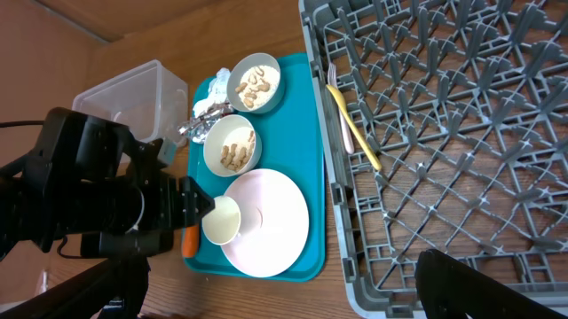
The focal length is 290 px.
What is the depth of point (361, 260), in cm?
42.2
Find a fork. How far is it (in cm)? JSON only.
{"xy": [332, 72], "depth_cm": 49.0}
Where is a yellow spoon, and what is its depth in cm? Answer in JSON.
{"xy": [335, 93], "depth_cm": 44.6}
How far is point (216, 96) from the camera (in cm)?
60.3
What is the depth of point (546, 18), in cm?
37.7
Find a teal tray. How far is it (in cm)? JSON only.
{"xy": [287, 127], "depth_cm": 54.6}
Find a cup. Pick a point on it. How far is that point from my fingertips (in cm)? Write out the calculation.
Where the fingertips would meet: at (280, 263), depth ≈ 9.5 cm
Cup: at (232, 221), depth ≈ 45.6 cm
Ahead = object depth - fingertip depth = 45.6 - 9.5 = 36.1 cm
Right of the fingertips ≈ -7.8 cm
Down from the fingertips ≈ 6.6 cm
Total distance = √(ahead² + right² + down²) = √(36.1² + (-7.8)² + 6.6²) = 37.5 cm
